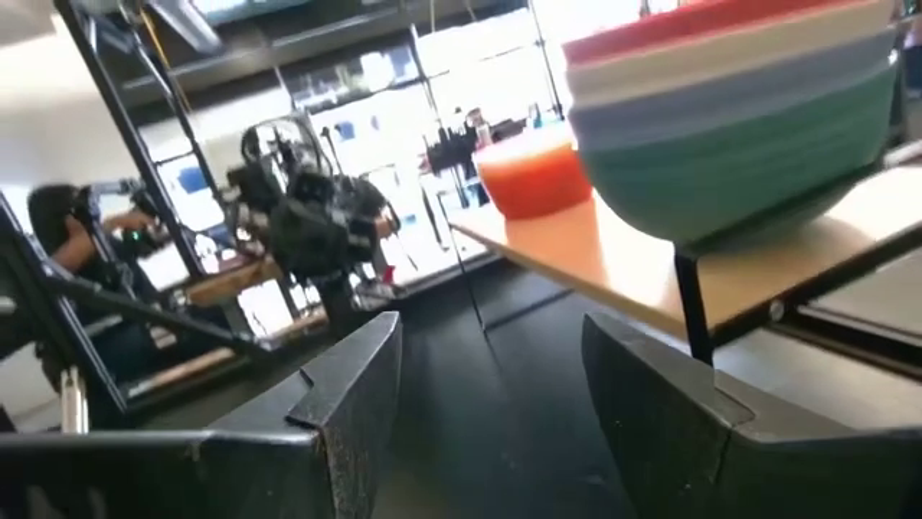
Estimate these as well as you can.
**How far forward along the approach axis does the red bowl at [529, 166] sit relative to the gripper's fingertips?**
31.2 cm

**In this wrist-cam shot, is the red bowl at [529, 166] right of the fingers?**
yes

